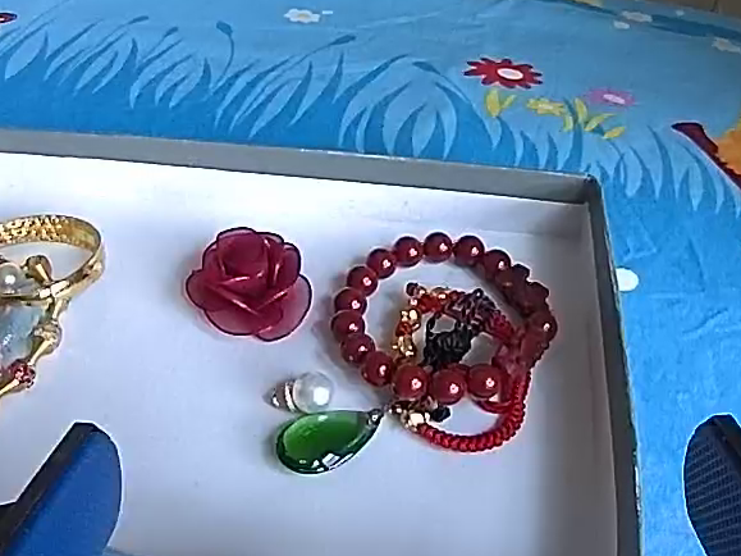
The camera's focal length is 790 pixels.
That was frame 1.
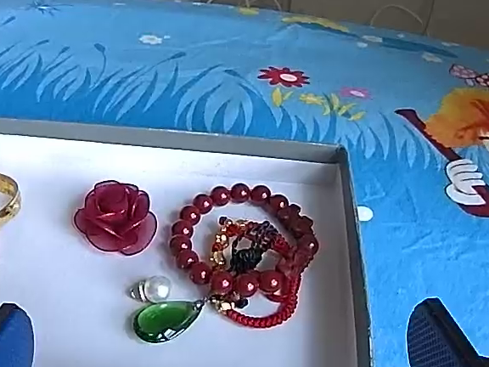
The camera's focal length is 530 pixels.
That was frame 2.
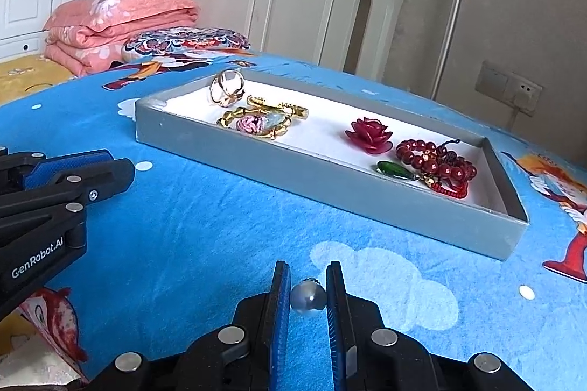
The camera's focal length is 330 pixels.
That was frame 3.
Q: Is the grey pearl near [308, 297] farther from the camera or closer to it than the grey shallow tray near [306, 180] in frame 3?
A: Closer.
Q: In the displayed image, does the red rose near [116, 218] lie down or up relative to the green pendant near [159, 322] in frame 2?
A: Up.
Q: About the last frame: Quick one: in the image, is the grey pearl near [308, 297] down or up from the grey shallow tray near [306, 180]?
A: Down.
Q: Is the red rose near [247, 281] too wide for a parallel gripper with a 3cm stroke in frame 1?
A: Yes.
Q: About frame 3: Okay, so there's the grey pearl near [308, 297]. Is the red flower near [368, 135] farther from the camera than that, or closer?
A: Farther.
